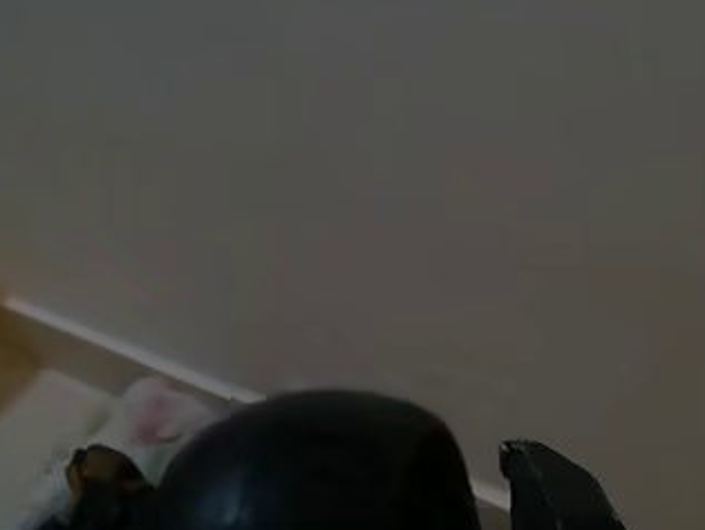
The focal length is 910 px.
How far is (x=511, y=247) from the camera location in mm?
557

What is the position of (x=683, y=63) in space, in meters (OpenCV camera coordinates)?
(0.158, -0.096, 0.434)

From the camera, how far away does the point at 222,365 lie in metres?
0.83

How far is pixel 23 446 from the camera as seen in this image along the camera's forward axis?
91.5 centimetres

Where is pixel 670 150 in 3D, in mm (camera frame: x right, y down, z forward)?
(162, -58, 462)

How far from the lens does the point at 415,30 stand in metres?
0.51

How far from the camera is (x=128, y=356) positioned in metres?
0.91

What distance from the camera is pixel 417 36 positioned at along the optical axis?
51.2 centimetres

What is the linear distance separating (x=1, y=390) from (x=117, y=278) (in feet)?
0.80

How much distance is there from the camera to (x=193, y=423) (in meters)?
0.85

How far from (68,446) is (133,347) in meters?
0.12

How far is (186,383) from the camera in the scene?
2.851 feet

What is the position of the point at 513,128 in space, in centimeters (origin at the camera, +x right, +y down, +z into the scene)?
(9.0, -7.6, 50.9)

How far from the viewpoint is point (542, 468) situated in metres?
0.10
